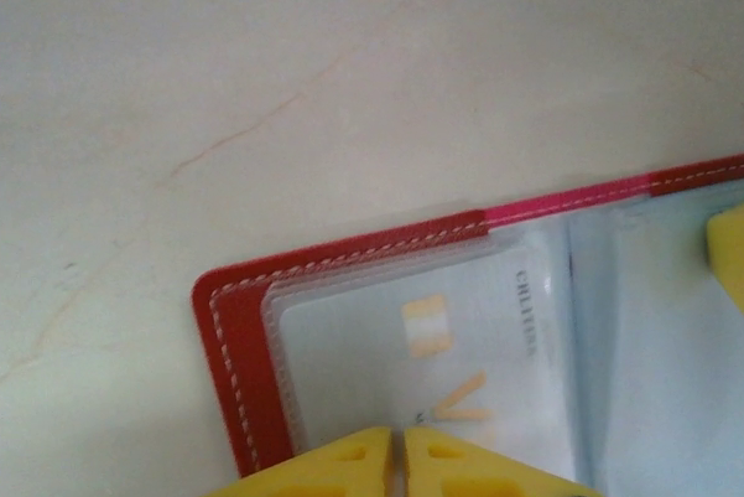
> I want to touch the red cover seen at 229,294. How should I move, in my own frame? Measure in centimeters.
Seen from the gripper's frame, the fingertips reach the red cover seen at 229,294 by moving 3.1 centimeters to the left, 2.9 centimeters up and 0.9 centimeters forward.
